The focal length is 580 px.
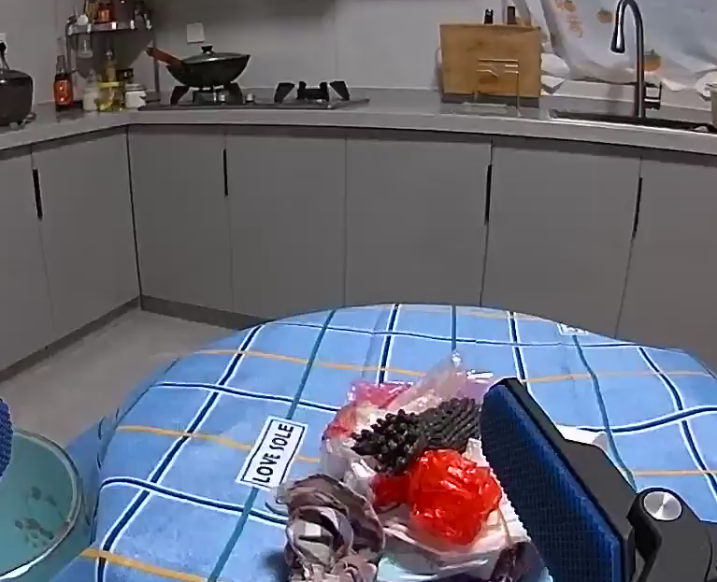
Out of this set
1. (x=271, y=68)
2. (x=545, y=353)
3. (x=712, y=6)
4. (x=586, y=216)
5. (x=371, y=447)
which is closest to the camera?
(x=371, y=447)

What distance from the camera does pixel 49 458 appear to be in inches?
18.62

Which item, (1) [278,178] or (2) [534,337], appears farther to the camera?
(1) [278,178]

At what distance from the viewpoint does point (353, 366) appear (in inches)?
24.75

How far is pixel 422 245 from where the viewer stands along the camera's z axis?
1693 millimetres

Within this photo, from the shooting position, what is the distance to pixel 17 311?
5.018ft

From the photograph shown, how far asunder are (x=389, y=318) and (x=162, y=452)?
0.358m

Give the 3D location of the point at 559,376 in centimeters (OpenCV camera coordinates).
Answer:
(22.3, 9.6, 60.5)

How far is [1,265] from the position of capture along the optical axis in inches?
56.66

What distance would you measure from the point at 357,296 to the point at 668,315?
3.189ft

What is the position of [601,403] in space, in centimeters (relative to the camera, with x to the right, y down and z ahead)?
(25.5, 11.9, 55.6)

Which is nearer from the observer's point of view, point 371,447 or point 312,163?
point 371,447

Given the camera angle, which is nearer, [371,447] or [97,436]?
[371,447]

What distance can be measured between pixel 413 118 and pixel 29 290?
1.257m

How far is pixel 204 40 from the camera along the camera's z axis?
7.355ft

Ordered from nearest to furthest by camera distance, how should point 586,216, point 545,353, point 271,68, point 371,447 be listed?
point 371,447 < point 545,353 < point 586,216 < point 271,68

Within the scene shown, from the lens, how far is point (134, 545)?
35.3 centimetres

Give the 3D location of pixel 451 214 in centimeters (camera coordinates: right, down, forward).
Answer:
(27.1, -21.3, 163.4)

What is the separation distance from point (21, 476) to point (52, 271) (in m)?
1.337

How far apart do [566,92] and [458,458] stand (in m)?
1.904

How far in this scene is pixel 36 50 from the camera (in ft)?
6.505

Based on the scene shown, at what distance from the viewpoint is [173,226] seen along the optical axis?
76.90 inches

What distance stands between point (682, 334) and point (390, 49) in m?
1.435
